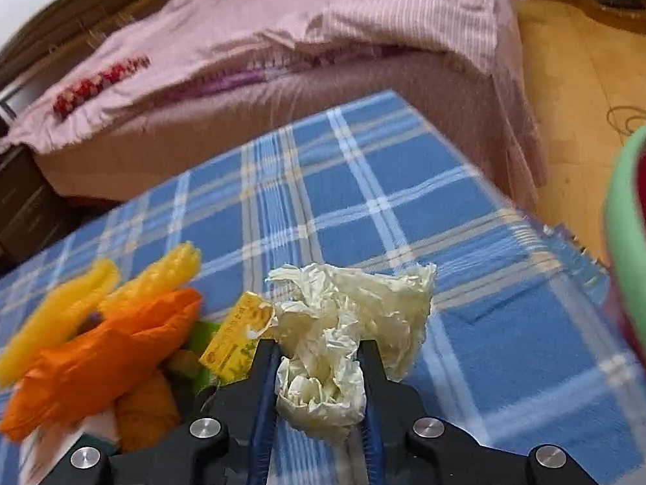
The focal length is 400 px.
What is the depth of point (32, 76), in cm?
157.1
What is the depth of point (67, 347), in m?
0.143
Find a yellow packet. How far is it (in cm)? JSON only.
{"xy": [236, 342], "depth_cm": 17.2}
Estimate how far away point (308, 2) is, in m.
1.075
